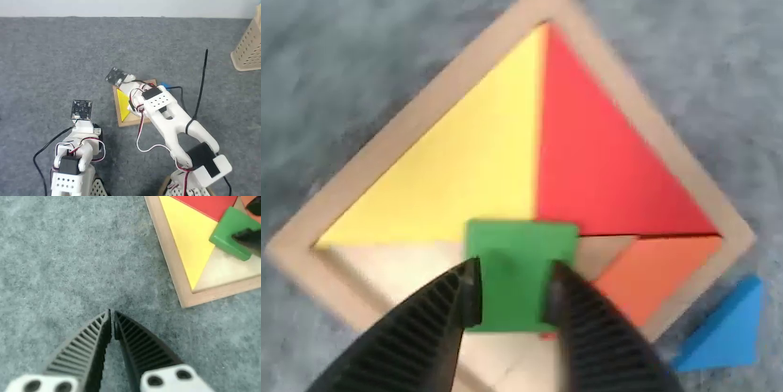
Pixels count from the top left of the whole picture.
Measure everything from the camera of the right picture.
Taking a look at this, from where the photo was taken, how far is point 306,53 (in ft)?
0.434

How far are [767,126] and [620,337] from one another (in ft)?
0.383

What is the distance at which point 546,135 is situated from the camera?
0.139m

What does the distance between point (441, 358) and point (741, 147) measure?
137mm

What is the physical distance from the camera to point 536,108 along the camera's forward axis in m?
0.138

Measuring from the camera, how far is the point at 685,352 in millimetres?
164

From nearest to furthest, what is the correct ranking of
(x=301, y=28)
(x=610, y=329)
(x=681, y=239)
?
(x=610, y=329)
(x=301, y=28)
(x=681, y=239)

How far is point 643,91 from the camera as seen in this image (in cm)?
15.4

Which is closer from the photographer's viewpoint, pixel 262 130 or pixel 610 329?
pixel 610 329

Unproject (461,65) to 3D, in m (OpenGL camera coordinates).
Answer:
(-0.019, 0.040, -0.132)

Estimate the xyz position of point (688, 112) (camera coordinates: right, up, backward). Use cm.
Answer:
(6.1, 3.1, -15.8)

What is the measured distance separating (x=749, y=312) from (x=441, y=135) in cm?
13.3

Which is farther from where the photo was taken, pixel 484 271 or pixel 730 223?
pixel 730 223

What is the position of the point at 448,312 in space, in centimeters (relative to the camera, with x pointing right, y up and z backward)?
(-1.7, -2.7, -9.8)

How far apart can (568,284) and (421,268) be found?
0.184 feet

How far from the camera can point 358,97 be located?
0.137m

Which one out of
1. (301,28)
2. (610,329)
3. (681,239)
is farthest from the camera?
(681,239)

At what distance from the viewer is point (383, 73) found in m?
0.137

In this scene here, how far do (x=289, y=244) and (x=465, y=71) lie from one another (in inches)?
2.98

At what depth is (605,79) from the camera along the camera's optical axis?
5.55 inches

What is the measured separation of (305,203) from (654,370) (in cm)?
11.4

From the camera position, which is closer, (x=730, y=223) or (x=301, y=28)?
(x=301, y=28)

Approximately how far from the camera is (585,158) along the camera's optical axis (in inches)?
5.60
